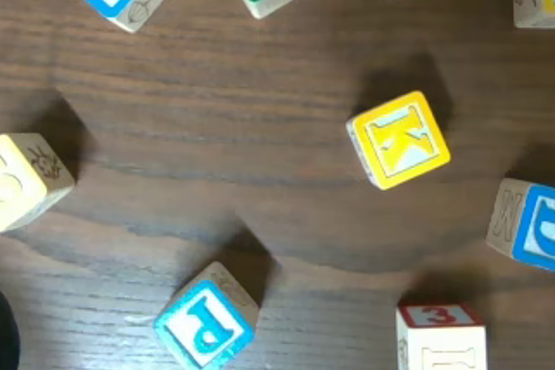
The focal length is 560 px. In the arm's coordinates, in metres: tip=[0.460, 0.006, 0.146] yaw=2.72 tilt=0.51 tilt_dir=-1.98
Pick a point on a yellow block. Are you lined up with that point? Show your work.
Yellow block: pixel (396, 135)
Where the gripper would land: (288, 227)
Gap right in the image ≈ 0.042 m
Gap up in the image ≈ 0.039 m
Image right, in the arm's axes = (cos(yaw), sin(yaw)) = (cos(2.72), sin(2.72)) = (-0.912, 0.409)
Image up, in the arm's axes = (-sin(yaw), cos(yaw)) = (-0.409, -0.912)
Move = gap right × image right + gap up × image up = 0.042 × (-0.912, 0.409) + 0.039 × (-0.409, -0.912) = (-0.054, -0.018) m
Target = tip + move = (0.460, 0.006) + (-0.054, -0.018) = (0.406, -0.012) m
Distance to move = √((-0.054)² + (-0.018)²) = 0.057 m
Lined up (within 0.02 m)? 0.057 ≥ 0.02, so no
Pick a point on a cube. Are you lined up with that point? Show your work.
Cube: pixel (11, 180)
Where the gripper would land: (288, 227)
Gap right in the image ≈ -0.109 m
Gap up in the image ≈ 0.020 m
Image right, in the arm's axes = (cos(yaw), sin(yaw)) = (cos(2.72), sin(2.72)) = (-0.912, 0.409)
Image up, in the arm's axes = (-sin(yaw), cos(yaw)) = (-0.409, -0.912)
Move = gap right × image right + gap up × image up = -0.109 × (-0.912, 0.409) + 0.020 × (-0.409, -0.912) = (0.091, -0.063) m
Target = tip + move = (0.460, 0.006) + (0.091, -0.063) = (0.551, -0.057) m
Distance to move = √(0.091² + (-0.063)²) = 0.111 m
Lined up (within 0.02 m)? 0.111 ≥ 0.02, so no
